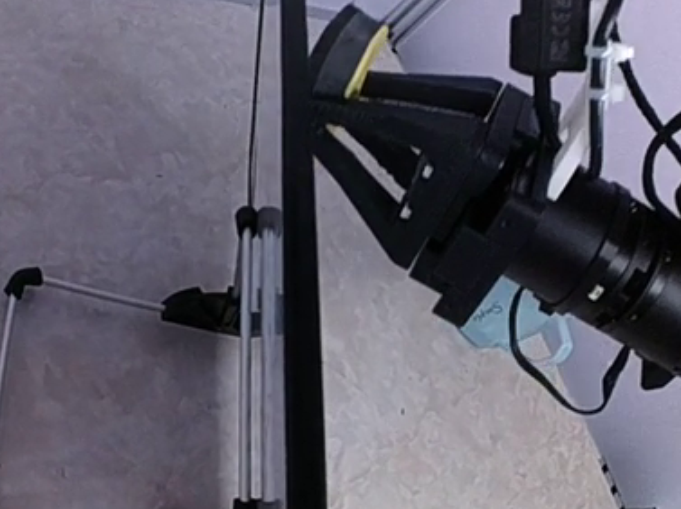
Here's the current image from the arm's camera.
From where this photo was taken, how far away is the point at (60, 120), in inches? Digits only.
16.7
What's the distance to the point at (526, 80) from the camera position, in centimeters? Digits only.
76.6
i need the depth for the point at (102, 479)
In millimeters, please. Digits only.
328
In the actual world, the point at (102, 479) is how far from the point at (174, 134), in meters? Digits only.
0.277
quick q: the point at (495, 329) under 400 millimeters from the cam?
no
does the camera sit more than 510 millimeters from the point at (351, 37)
no
